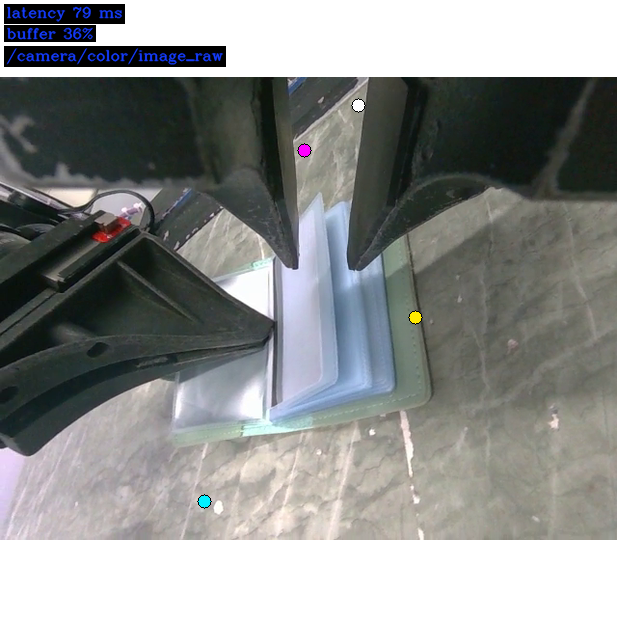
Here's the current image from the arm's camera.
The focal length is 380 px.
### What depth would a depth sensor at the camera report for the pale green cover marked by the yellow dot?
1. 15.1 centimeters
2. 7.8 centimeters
1. 15.1 centimeters

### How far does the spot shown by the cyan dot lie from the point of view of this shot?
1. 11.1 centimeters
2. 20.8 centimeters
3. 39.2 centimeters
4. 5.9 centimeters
2. 20.8 centimeters

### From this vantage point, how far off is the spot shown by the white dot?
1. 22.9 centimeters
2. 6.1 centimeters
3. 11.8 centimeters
1. 22.9 centimeters

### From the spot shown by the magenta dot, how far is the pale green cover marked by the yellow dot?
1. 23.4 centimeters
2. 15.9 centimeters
2. 15.9 centimeters

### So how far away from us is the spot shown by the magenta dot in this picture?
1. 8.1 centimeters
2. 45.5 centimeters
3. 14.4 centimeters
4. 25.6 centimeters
4. 25.6 centimeters

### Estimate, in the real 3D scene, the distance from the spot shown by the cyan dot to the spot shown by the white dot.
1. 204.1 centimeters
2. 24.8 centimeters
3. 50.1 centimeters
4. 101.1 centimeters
2. 24.8 centimeters

